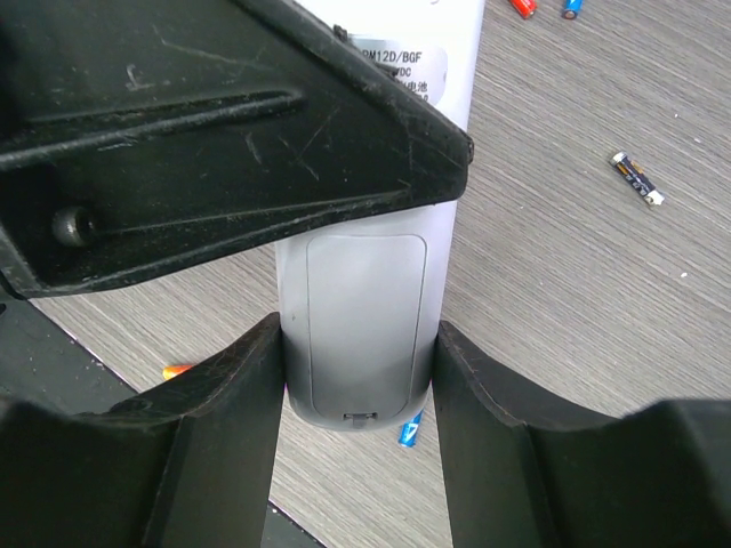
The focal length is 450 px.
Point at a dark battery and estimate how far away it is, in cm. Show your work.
Location: (633, 174)
Opposite edges: (615, 154), (661, 203)
Size in the image = sqrt((661 - 615)**2 + (203 - 154)**2) = 67 px
Physical size ~ 4.3 cm
Distance from the camera = focal length * physical size / size in the image = 450 * 4.3 / 67 = 28.9 cm
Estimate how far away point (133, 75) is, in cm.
6.8
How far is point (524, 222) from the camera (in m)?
0.30
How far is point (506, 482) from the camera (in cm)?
7.0
